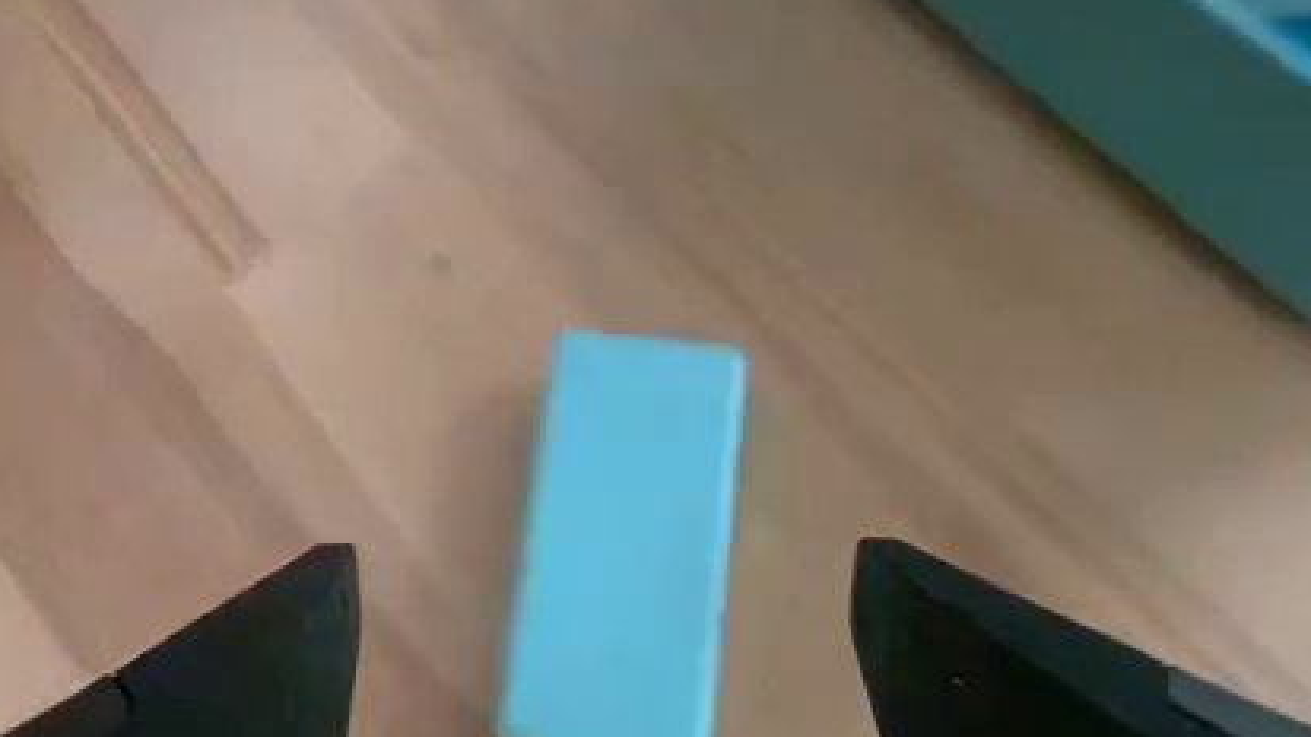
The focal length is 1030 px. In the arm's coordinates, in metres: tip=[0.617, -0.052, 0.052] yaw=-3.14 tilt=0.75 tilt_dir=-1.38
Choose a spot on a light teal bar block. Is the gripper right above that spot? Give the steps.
Light teal bar block: at (620, 547)
Going straight down, the gripper lands at: (642, 635)
Gap right in the picture ≈ -0.003 m
Gap up in the picture ≈ 0.012 m
Picture right, in the arm's axes = (cos(yaw), sin(yaw)) = (cos(-3.14), sin(-3.14)) = (-1.000, -0.002)
Picture up, in the arm's axes = (-sin(yaw), cos(yaw)) = (0.002, -1.000)
Move = gap right × picture right + gap up × picture up = -0.003 × (-1.000, -0.002) + 0.012 × (0.002, -1.000) = (0.003, -0.012) m
Target = tip + move = (0.617, -0.052) + (0.003, -0.012) = (0.620, -0.064) m
Distance to move = √(0.003² + (-0.012)²) = 0.012 m
Lined up (within 0.02 m)? 0.012 < 0.02, so yes
